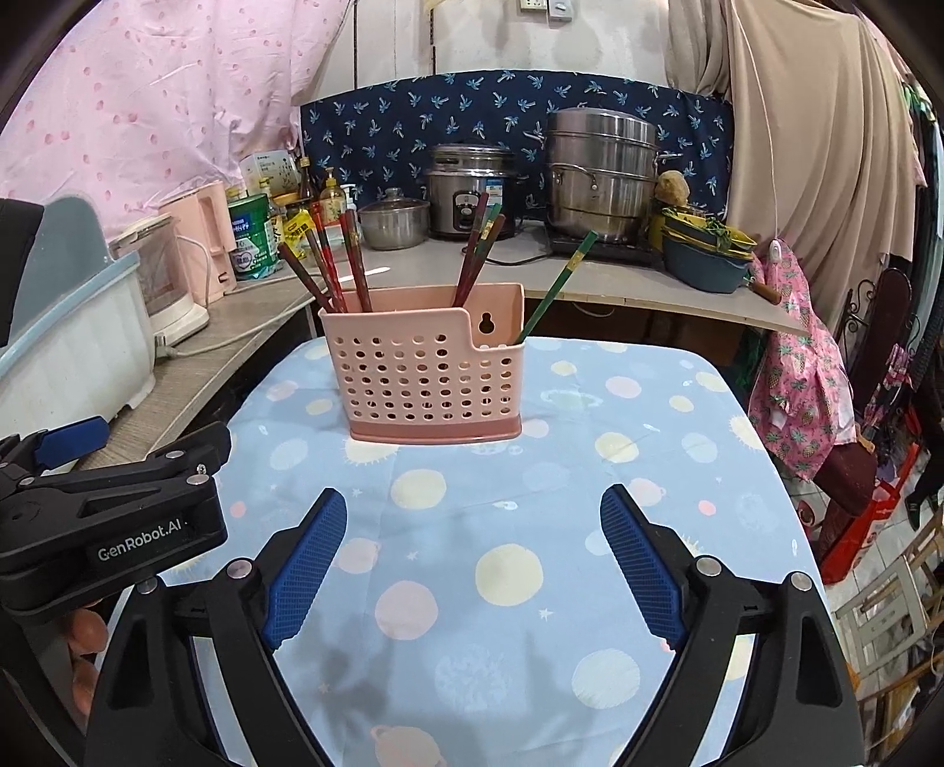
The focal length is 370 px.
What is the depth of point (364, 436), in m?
0.377
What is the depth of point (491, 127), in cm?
89.2
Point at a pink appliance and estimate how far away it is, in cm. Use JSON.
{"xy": [201, 211], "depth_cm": 48.9}
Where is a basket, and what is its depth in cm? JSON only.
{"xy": [428, 371], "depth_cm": 32.4}
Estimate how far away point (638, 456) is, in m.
0.344
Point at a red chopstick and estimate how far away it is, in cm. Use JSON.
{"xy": [348, 219], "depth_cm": 31.0}
